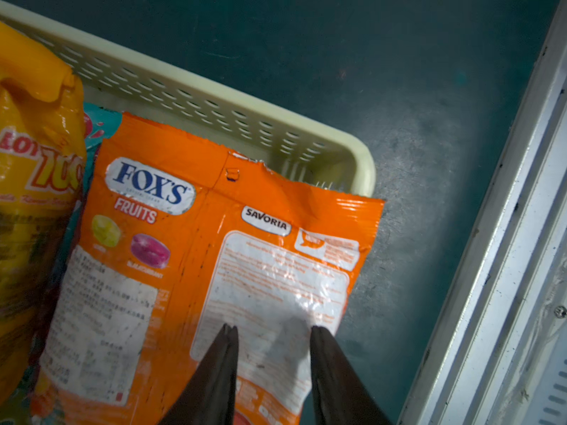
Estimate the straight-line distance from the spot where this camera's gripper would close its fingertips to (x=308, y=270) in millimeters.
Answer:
29

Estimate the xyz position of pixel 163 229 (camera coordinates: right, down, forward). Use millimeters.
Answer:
(-51, 7, 100)

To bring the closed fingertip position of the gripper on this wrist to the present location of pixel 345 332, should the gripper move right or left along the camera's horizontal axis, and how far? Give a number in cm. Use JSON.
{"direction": "right", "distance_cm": 5.6}

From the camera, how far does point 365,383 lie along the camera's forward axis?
0.704 feet

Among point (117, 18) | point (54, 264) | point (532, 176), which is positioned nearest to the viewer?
point (54, 264)

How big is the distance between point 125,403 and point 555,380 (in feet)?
1.086

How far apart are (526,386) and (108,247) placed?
0.334 meters

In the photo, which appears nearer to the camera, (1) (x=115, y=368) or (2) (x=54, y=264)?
(1) (x=115, y=368)

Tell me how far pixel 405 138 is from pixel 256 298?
17.1cm

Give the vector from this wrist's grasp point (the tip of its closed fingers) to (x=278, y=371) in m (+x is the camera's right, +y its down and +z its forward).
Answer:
(0.001, 0.014, 0.005)

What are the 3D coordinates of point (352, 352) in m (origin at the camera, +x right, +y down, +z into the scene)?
(0.059, 0.113, 0.211)

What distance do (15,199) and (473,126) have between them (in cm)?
28.8

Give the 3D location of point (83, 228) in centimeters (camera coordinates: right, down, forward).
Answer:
(-8.8, 0.7, 10.2)

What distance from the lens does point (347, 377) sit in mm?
70

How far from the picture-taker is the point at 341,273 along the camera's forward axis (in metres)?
0.100

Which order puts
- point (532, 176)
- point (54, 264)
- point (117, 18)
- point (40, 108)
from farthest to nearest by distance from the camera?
point (532, 176) > point (117, 18) > point (54, 264) > point (40, 108)

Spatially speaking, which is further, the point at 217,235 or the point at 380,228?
the point at 380,228

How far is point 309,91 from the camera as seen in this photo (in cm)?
18.3

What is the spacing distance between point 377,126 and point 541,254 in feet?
0.574

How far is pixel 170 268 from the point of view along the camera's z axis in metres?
0.100

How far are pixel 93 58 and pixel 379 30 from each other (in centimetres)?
19.2

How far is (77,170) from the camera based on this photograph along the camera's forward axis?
11.3cm

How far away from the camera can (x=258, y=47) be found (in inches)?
6.95

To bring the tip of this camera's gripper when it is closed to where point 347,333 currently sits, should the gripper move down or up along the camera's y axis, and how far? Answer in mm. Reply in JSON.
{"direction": "down", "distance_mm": 48}

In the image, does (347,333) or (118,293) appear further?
(347,333)

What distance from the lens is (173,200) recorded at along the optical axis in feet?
0.330

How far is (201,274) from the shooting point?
0.328ft
